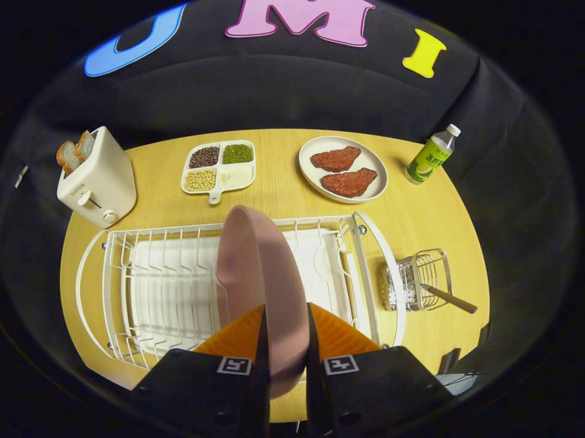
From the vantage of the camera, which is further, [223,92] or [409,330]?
[223,92]

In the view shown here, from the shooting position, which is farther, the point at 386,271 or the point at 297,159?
the point at 297,159

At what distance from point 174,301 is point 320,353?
11.12 inches

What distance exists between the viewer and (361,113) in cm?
54.3

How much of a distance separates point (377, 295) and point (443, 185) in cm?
44.3

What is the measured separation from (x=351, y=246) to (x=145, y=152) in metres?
0.57

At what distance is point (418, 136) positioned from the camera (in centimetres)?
67.8

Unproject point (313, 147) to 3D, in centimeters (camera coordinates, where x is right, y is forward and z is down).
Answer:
(5.0, 44.2, -19.4)

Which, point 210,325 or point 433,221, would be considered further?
point 433,221

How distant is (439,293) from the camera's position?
22.8 centimetres

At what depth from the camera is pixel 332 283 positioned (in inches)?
11.89

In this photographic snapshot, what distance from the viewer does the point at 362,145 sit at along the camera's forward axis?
0.45m

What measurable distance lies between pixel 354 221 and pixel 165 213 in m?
0.34

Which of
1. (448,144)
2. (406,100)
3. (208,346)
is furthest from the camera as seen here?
(406,100)

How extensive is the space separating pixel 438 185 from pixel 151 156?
0.80 m

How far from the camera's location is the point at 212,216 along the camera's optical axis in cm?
34.1

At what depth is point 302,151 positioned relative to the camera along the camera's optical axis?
41.8 cm

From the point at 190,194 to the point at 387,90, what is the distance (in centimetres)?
66.3

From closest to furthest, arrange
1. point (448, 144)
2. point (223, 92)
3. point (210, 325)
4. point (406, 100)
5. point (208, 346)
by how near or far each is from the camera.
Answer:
point (208, 346) < point (210, 325) < point (448, 144) < point (223, 92) < point (406, 100)

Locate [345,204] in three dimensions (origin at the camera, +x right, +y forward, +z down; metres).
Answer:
(0.107, 0.389, -0.035)

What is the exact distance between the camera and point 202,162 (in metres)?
0.39

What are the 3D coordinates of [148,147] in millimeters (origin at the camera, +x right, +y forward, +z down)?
(-400, 417, -236)

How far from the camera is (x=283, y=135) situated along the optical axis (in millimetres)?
478
